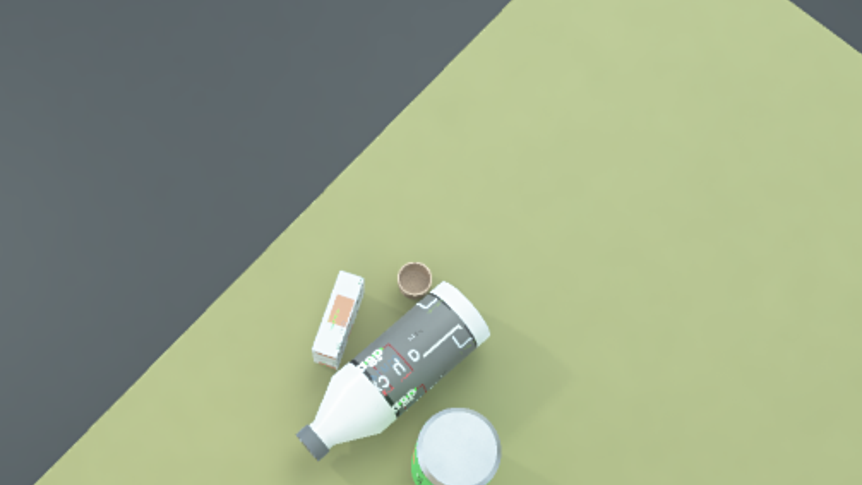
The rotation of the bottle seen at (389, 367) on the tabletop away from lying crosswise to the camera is 42°.
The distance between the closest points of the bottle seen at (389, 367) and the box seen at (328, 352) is 0.7 cm.
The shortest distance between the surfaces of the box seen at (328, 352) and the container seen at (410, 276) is 3.1 cm.
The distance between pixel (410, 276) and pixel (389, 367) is 11.4 cm.
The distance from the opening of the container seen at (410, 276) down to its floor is 1.9 cm.
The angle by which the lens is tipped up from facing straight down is 17°.
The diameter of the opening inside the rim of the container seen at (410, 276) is 2.8 cm.
